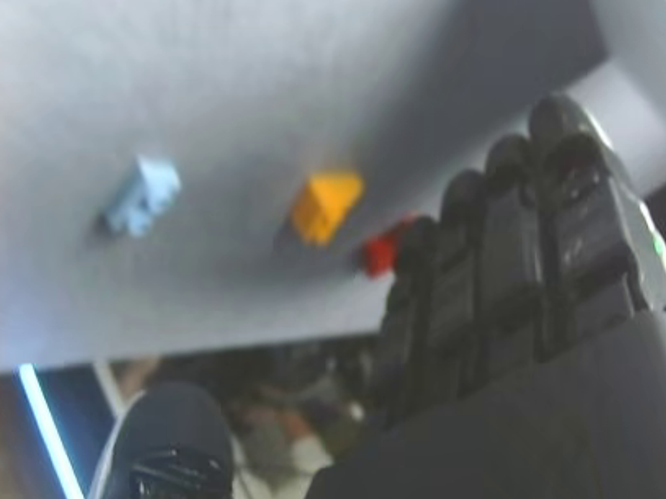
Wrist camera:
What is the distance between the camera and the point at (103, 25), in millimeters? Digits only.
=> 175
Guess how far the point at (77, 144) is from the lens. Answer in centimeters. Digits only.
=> 20.9
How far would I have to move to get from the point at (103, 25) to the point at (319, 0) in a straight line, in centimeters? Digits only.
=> 6.9
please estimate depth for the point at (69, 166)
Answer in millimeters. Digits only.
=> 215
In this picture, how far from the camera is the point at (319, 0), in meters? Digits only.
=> 0.199
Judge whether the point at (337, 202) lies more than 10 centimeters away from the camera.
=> yes
